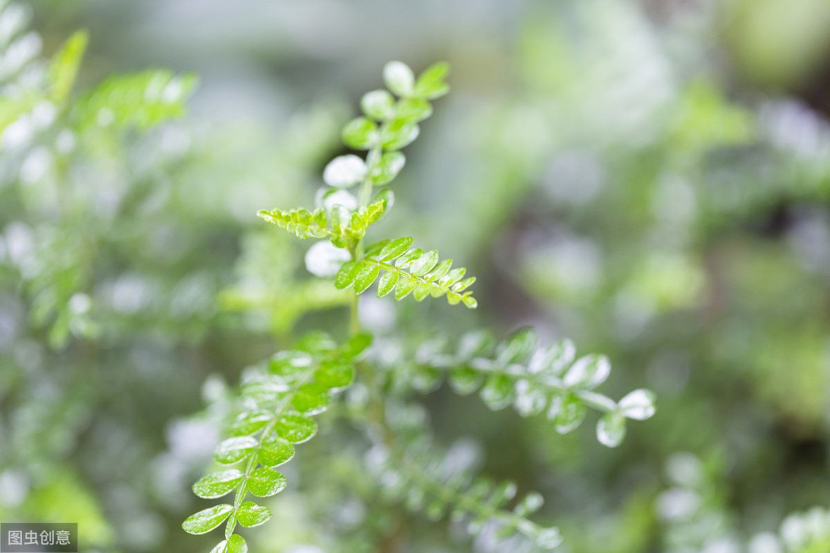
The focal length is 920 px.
**is the green foliage near x=527, y=381 over 3 cm wide**
no

**Depth of the leaf cluster near x=406, y=274 from the viewer in centimeters? Reply in plain English.**
Somewhere near 12.5 cm.

**check: width of the plant sprig near x=336, y=364 < 4 cm?**
no

**Planning a pinch grasp on the leaf cluster near x=406, y=274: how wide is it in centimeters? Reply in plain English.**
Somewhere near 0.8 cm.

**depth check: the plant sprig near x=336, y=364 vs the green leaf near x=137, y=100, which is farther
Reply in plain English.**
The green leaf is the more distant one.

**Judging by the image, how wide do you think the green leaf near x=137, y=100 is in centimeters? Reply in plain English.**
Around 1.0 cm, I'd say.

